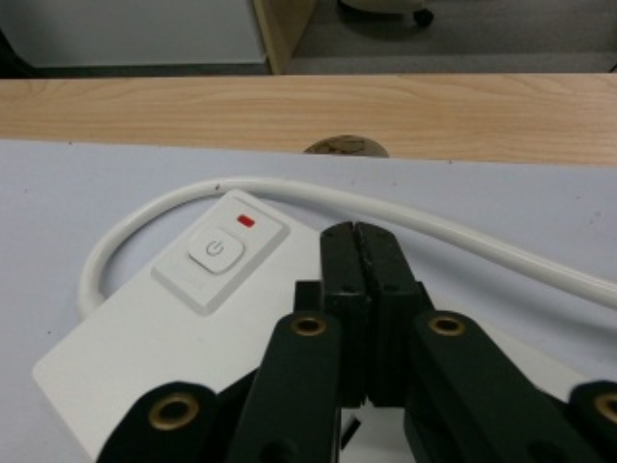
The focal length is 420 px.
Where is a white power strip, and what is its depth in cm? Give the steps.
Location: (180, 328)
Endpoints: (72, 430), (303, 226)
Size in pixels = √((303 - 72)² + (430 - 226)²) = 308 px
Actual size ≈ 8.2 cm
Distance from the camera = focal length · actual size / size in pixels = 420 · 8.2 / 308 = 11.2 cm
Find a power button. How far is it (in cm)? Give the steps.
Location: (214, 249)
Endpoints: (204, 265), (226, 233)
Size in pixels = √((226 - 204)² + (265 - 233)²) = 39 px
Actual size ≈ 1.2 cm
Distance from the camera = focal length · actual size / size in pixels = 420 · 1.2 / 39 = 12.9 cm
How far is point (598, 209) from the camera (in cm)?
15.0
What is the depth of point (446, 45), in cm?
140.5
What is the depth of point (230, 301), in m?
0.120
